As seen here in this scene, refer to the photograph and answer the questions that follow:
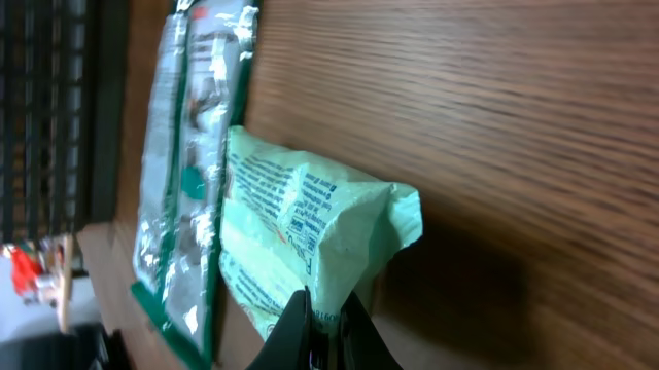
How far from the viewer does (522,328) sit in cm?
9.4

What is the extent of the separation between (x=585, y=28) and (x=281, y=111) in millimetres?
129

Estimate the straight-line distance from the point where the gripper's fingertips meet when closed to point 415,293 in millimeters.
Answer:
40

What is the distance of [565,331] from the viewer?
0.086 m

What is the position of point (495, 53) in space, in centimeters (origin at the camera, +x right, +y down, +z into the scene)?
(5.1, -3.9, 9.9)

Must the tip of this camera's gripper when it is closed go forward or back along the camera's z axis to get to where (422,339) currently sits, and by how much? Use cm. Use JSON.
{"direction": "forward", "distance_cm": 2.1}

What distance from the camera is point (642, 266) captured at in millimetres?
76

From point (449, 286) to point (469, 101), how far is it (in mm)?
60

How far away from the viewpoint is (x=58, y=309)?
176.5cm

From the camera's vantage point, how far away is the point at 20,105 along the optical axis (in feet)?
1.189

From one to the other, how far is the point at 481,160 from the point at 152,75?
1.114 feet

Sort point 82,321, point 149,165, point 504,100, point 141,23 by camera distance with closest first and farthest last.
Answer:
1. point 504,100
2. point 149,165
3. point 141,23
4. point 82,321

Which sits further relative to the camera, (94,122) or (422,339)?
(94,122)

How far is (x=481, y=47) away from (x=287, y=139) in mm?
100

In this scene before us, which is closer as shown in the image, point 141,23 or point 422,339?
point 422,339

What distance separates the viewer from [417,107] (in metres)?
0.118

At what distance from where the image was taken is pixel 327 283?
8.3cm

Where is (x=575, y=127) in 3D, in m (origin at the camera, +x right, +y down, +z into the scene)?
(0.064, -0.014, 0.085)

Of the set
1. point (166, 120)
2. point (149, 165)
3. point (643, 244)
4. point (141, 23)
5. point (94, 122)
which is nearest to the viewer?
point (643, 244)

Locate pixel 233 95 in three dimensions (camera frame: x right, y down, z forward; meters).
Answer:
(-0.055, -0.053, 0.197)

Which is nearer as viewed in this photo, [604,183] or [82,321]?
[604,183]

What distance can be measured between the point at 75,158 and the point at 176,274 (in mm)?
274

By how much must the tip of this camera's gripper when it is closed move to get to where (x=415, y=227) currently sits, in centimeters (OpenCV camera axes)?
(2.6, -2.2, 0.2)

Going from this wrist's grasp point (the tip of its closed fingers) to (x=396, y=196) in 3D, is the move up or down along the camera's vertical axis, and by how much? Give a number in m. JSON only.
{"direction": "up", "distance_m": 0.031}

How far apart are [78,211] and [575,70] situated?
0.526 metres

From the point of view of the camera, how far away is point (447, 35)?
110 millimetres

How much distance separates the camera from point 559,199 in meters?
0.087
